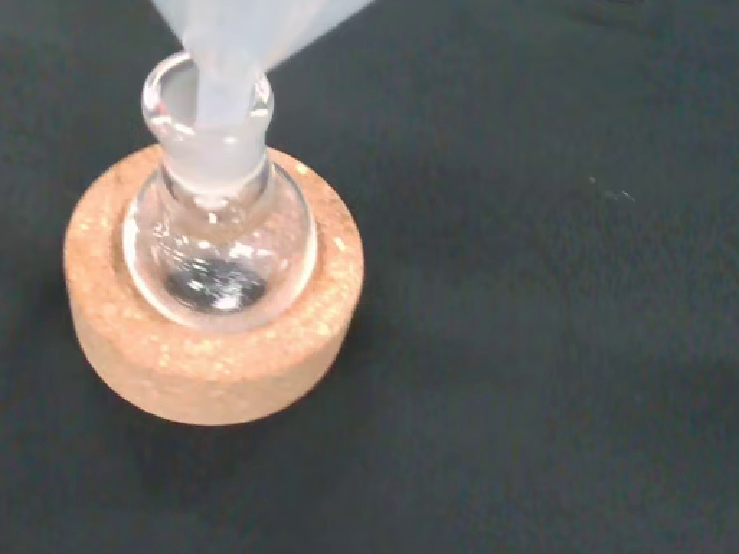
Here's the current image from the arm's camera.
Give the depth of the surface at (222, 537) relative to the camera.
Answer:
The distance from the camera to the surface at (222, 537) is 22.3 cm.
Which of the surface at (493, 350) and the surface at (696, 236) is at the front, depth-wise?
Answer:
Between the surface at (493, 350) and the surface at (696, 236), the one closer to the camera is the surface at (493, 350).
When you look at this picture and think about how far things are from the camera, which would you say is nearer, the surface at (473, 551) or the surface at (108, 94)?
Answer:
Weighing the surface at (473, 551) against the surface at (108, 94) for camera distance, the nearer is the surface at (473, 551).
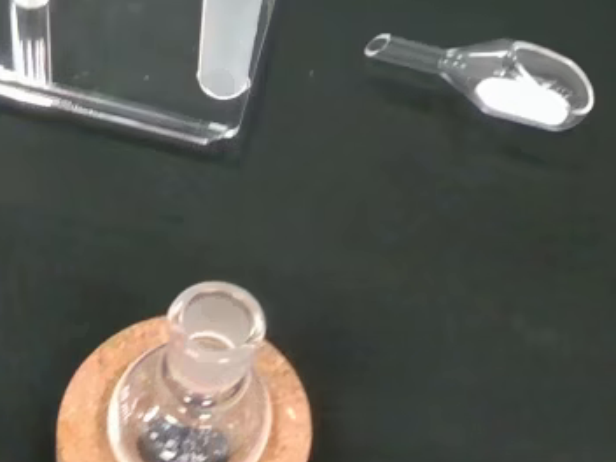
Give the depth of the surface at (464, 167) relative to the camera.
Answer:
The distance from the camera to the surface at (464, 167) is 46.1 cm.
Which of the surface at (613, 21) and the surface at (245, 350) is at the front, depth-wise?
Answer:
Between the surface at (613, 21) and the surface at (245, 350), the one closer to the camera is the surface at (245, 350).
When you look at this picture and think about how far things are from the camera, which would you say is nearer, the surface at (326, 405) or the surface at (202, 300)?
Answer:
Weighing the surface at (326, 405) against the surface at (202, 300) for camera distance, the nearer is the surface at (202, 300).
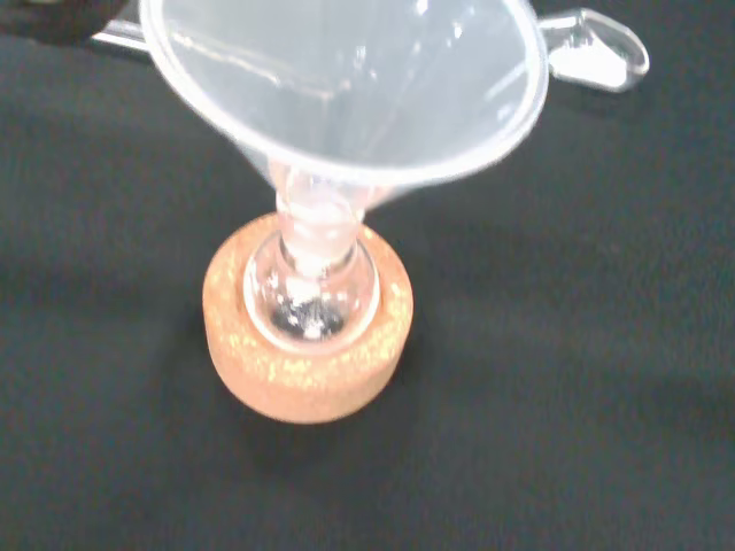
Give the depth of the surface at (629, 456) relative to the camera.
Answer:
The distance from the camera to the surface at (629, 456) is 27.7 cm.
When you look at this picture and think about how far things are from the camera, which would you say is nearer, the surface at (464, 218) or the surface at (241, 386)?
Answer:
Weighing the surface at (464, 218) against the surface at (241, 386) for camera distance, the nearer is the surface at (241, 386).
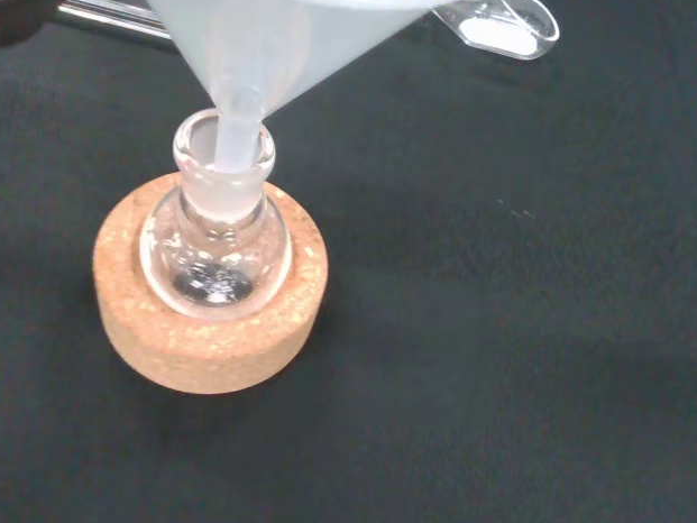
Give the depth of the surface at (6, 320) relative to the camera.
Answer:
The distance from the camera to the surface at (6, 320) is 23.8 cm.
When you look at this picture and think about how far things are from the camera, which would you say is nearer, the surface at (594, 17) or the surface at (300, 376)?
Answer:
Weighing the surface at (594, 17) against the surface at (300, 376) for camera distance, the nearer is the surface at (300, 376).
